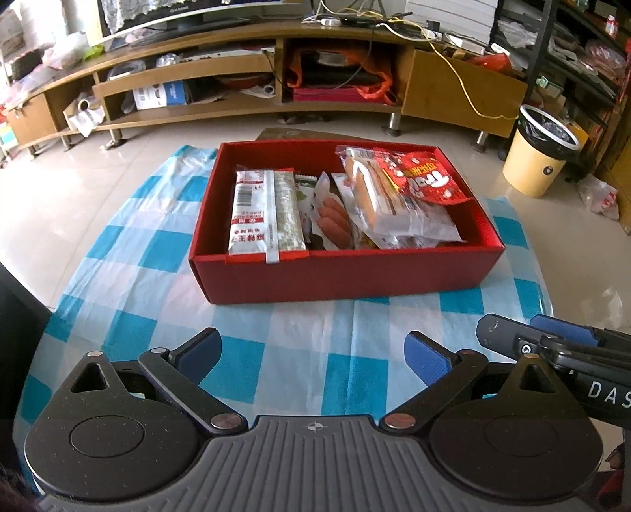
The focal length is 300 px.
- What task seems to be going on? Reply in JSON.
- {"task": "picking or packing food packets in a box"}
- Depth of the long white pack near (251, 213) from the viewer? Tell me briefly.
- Roughly 24.3 cm from the viewpoint.
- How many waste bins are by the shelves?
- Just one
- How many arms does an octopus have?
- An octopus has eight arms.
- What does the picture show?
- A gripper faces an open box of packaged snacks on a checked cloth, with a low wooden cabinet and a bin behind it.
